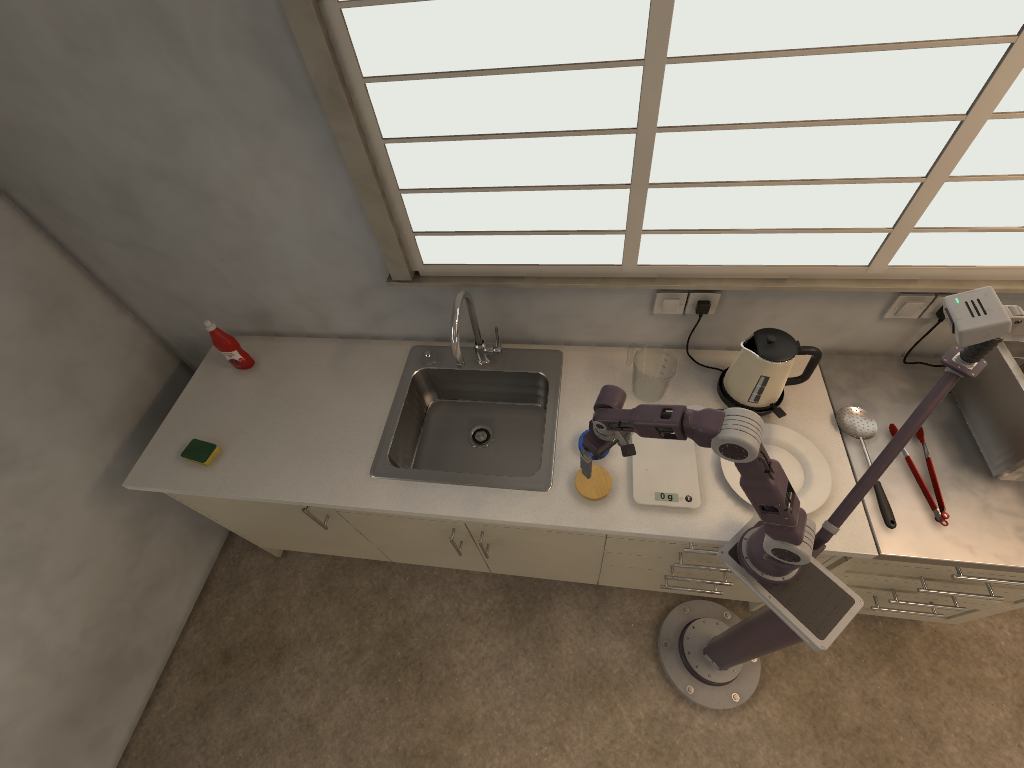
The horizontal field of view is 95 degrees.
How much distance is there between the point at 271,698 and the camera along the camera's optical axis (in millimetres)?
1854

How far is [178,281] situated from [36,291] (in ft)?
1.242

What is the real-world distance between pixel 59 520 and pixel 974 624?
3.279 m

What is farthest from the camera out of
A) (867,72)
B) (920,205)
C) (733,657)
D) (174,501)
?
(174,501)

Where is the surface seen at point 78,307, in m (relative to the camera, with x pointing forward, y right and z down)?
(1.572, -1.461, -0.258)

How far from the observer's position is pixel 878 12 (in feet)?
2.543

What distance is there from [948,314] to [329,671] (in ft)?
7.418

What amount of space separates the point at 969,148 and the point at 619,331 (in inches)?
33.66

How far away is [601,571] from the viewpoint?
1673 mm

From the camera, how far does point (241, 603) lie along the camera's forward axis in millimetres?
2083

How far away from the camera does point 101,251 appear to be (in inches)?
59.25

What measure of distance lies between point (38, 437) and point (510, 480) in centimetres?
150.4

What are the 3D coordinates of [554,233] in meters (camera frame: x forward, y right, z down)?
(1.200, 0.109, -0.387)

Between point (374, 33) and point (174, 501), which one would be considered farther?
point (174, 501)

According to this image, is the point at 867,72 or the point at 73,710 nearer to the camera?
the point at 867,72

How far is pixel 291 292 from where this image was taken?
5.075 feet

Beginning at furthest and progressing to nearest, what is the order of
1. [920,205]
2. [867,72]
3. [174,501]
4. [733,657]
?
1. [174,501]
2. [733,657]
3. [920,205]
4. [867,72]

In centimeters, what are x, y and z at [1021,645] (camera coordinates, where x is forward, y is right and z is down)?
(170.6, 186.3, 95.6)

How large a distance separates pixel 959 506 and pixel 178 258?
230.0 centimetres

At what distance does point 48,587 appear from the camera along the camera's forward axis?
4.987 feet

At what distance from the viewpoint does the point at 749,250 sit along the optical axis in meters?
1.174

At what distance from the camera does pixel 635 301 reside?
1383 millimetres

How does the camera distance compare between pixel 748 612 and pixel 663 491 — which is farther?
pixel 748 612
